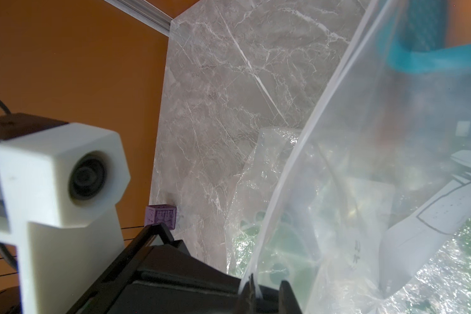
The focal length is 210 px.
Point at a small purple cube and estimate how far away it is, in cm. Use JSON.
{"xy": [159, 213], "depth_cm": 52.2}
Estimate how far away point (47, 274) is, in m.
0.09
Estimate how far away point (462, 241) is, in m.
0.21
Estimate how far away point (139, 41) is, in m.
0.64
